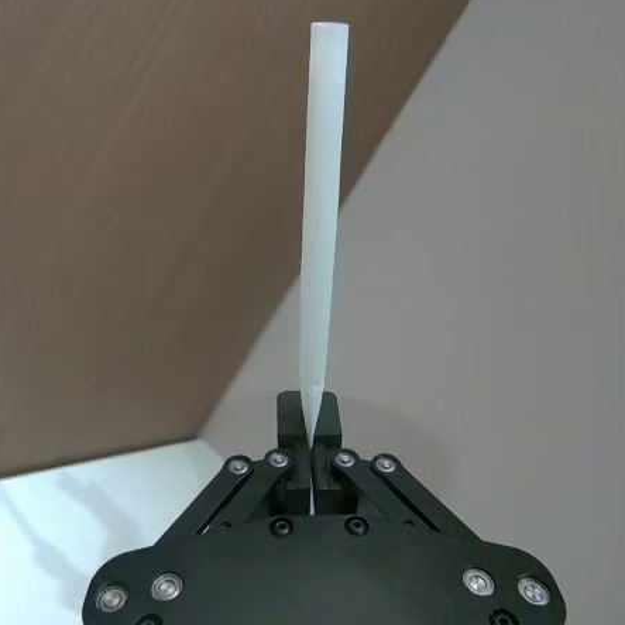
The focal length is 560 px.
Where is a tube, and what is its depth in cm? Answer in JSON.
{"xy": [319, 250], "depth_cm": 14.9}
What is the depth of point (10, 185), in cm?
37.1
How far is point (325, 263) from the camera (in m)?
0.15
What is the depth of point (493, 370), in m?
0.61
